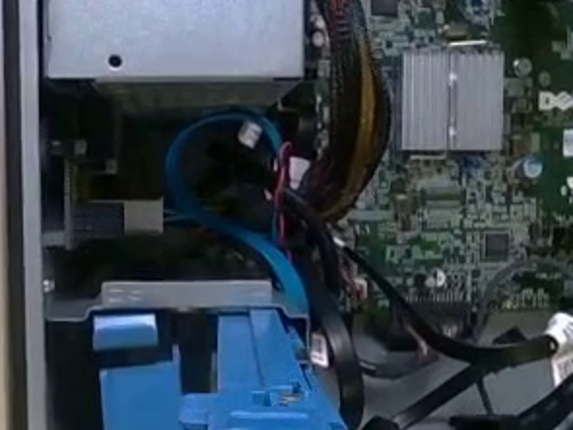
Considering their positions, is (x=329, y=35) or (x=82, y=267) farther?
(x=329, y=35)

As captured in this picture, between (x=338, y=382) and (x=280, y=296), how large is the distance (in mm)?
37

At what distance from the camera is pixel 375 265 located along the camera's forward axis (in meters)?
0.343

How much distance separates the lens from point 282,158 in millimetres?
247

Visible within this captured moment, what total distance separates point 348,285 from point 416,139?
6.9 centimetres

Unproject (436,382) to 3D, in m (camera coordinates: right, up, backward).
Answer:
(0.066, -0.075, -0.349)

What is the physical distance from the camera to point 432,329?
341 mm

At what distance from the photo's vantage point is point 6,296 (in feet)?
1.112

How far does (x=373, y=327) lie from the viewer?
34.6 cm

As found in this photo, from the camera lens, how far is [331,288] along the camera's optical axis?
0.867 ft

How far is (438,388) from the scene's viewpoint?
0.336 metres

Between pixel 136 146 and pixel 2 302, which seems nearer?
pixel 136 146

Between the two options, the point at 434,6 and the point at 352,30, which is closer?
the point at 352,30

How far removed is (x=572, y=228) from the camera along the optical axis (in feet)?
1.162

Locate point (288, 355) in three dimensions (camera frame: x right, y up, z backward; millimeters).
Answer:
(0, -32, -174)

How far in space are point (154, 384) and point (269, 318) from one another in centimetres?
3.4

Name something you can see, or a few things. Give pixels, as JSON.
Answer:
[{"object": "blue cable", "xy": [269, 244]}]

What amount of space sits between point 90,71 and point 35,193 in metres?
0.032
